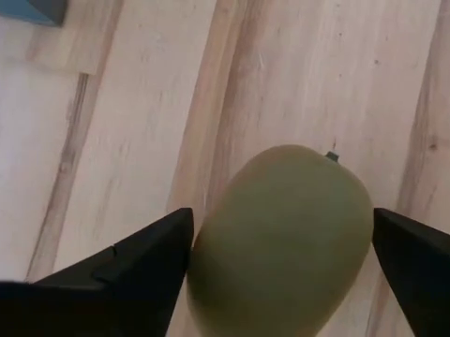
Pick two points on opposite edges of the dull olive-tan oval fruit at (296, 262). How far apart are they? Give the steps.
Physical size ≈ 5.1 cm
Opposite edges: (206, 217), (348, 288)
Size in the image = √((348 - 206)² + (288 - 217)²) = 159 px
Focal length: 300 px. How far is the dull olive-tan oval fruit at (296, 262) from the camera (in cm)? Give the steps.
Depth = focal length × physical size / size in the image = 300 × 5.1 / 159 = 9.6 cm
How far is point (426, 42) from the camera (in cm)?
12.0
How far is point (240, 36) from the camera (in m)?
0.125
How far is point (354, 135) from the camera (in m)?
0.121
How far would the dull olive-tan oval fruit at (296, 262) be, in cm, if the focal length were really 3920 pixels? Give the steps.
Depth = focal length × physical size / size in the image = 3920 × 5.1 / 159 = 125.7 cm
